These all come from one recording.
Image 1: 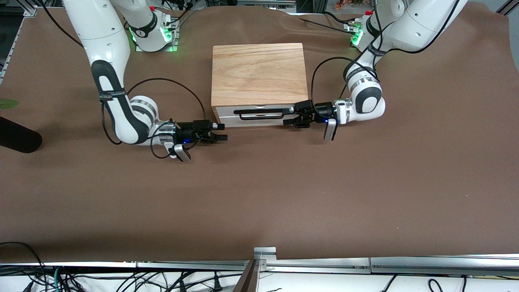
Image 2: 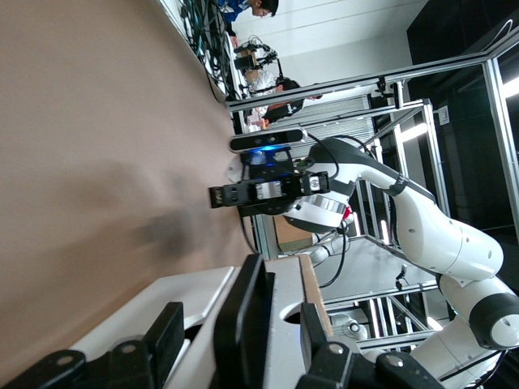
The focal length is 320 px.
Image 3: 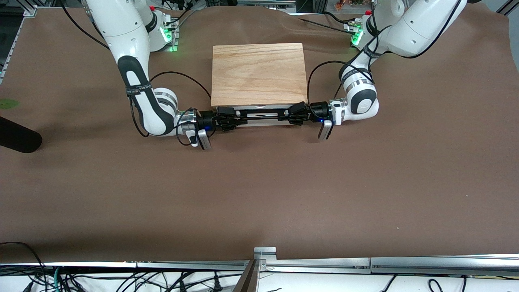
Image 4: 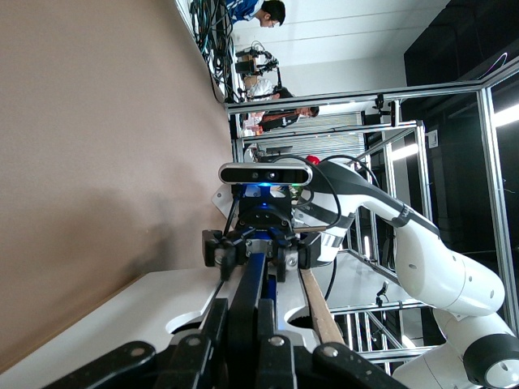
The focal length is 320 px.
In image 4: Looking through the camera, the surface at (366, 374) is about 4 in away.
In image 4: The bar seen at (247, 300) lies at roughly 6 in from the camera.
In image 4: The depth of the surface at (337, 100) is 55 in.
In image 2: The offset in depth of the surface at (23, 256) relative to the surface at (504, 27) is -43 in.
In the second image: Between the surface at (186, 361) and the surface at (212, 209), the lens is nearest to the surface at (186, 361).
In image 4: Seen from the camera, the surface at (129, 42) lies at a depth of 17 in.
